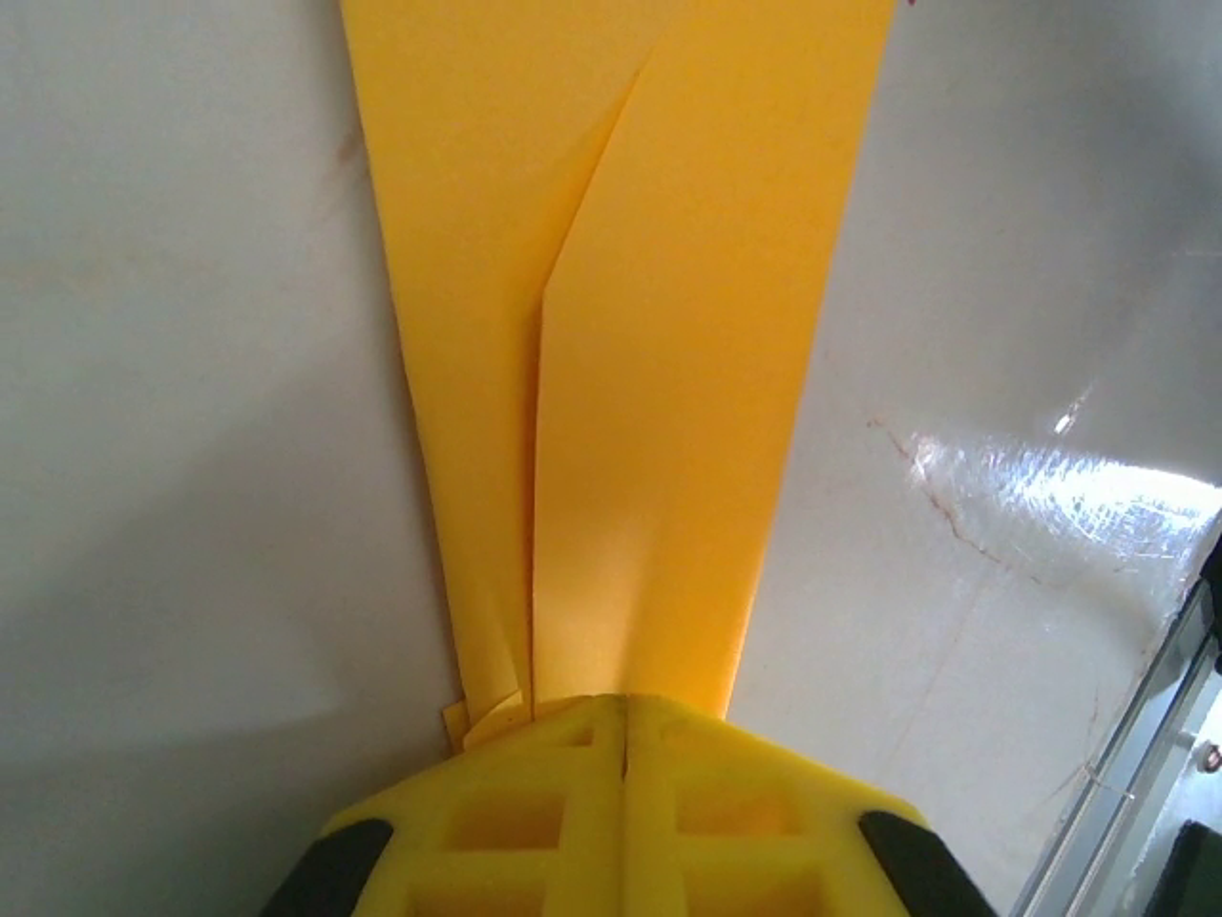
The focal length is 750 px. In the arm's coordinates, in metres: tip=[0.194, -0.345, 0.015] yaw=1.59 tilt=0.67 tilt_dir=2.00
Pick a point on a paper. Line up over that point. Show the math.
Paper: pixel (631, 344)
Going straight down, the gripper lands at: (617, 731)
Gap right in the picture ≈ -0.001 m
Gap up in the picture ≈ 0.048 m
Picture right, in the arm's axes = (cos(yaw), sin(yaw)) = (cos(1.59), sin(1.59)) = (-0.019, 1.000)
Picture up, in the arm's axes = (-sin(yaw), cos(yaw)) = (-1.000, -0.019)
Move = gap right · picture right + gap up · picture up = -0.001 · (-0.019, 1.000) + 0.048 · (-1.000, -0.019) = (-0.048, -0.002) m
Target = tip + move = (0.194, -0.345) + (-0.048, -0.002) = (0.146, -0.347) m
Distance to move = √((-0.048)² + (-0.002)²) = 0.048 m
Already lined up (within 0.02 m)? 0.048 ≥ 0.02, so no
